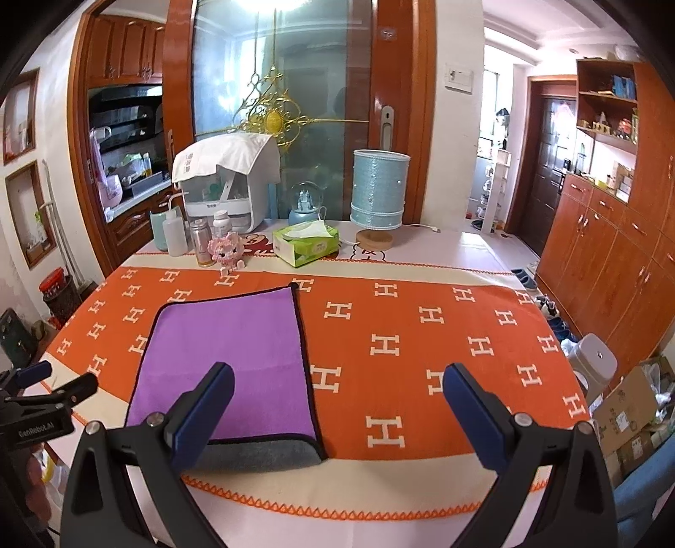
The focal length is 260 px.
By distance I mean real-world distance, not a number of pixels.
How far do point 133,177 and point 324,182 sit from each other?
5.011ft

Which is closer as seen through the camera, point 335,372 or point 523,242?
point 335,372

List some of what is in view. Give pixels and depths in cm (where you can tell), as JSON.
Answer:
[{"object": "orange cloth", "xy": [421, 336], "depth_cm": 42.1}, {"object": "clear squeeze bottle", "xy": [173, 234]}, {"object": "metal canister", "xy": [201, 242], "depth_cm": 55.1}, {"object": "white covered rack", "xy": [222, 189], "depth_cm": 66.8}, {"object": "open tissue box", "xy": [306, 243], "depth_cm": 56.3}]

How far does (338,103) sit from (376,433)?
32.64 inches

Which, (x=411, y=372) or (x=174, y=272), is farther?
(x=174, y=272)

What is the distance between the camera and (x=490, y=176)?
2.442 meters

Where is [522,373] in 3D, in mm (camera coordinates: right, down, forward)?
(313, 142, 342)

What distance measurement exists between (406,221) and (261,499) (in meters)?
0.820

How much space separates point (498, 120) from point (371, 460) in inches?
145.69

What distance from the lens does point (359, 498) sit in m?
0.217

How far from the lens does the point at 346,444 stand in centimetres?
27.4

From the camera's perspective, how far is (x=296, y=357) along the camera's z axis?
0.379 metres

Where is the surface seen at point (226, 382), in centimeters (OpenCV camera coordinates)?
(-5.1, 4.2, 10.4)

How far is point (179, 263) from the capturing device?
1.973 ft

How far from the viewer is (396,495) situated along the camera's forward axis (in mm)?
218

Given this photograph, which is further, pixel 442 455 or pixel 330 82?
pixel 330 82

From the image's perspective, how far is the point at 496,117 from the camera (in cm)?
229.5

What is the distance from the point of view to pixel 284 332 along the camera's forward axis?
16.41 inches
